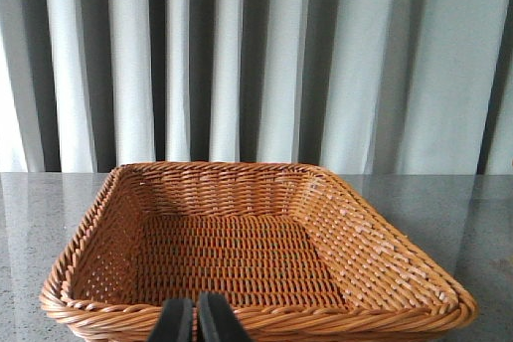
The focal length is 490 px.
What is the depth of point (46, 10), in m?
0.73
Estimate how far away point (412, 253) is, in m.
0.34
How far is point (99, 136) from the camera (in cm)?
77.1
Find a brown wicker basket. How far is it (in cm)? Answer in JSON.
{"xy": [325, 284], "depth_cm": 41.7}
